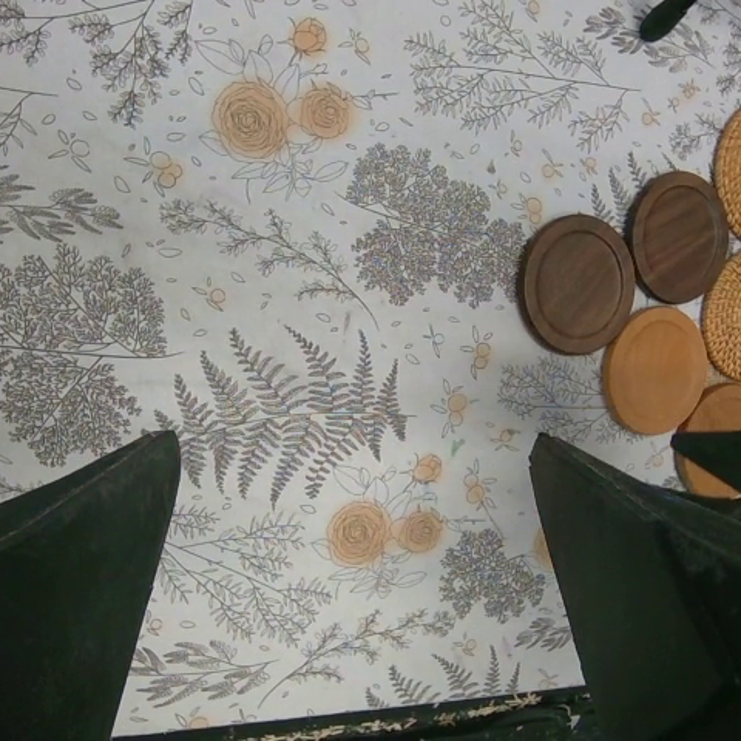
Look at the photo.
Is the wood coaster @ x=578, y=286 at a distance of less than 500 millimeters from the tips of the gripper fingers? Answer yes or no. yes
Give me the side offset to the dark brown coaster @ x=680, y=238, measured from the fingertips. 219 millimeters right
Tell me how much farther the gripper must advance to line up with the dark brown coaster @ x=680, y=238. 256 millimeters
